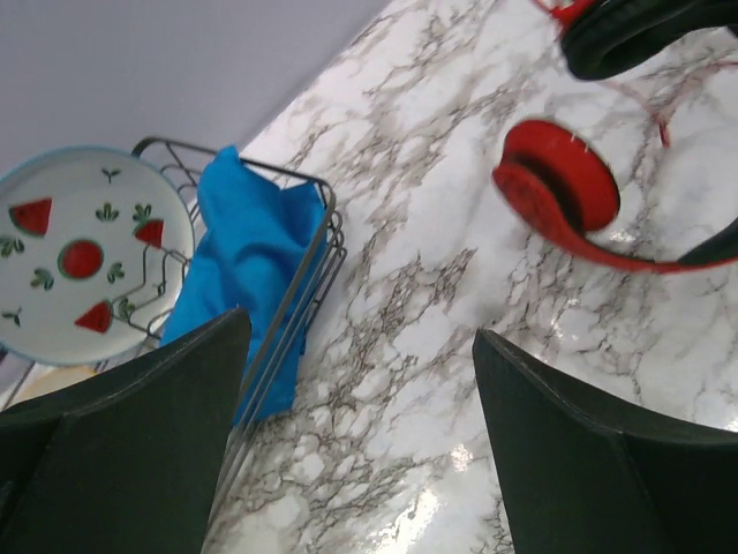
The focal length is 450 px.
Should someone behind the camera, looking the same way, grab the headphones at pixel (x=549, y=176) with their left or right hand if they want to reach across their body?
left
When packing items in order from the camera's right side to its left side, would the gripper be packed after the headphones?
yes
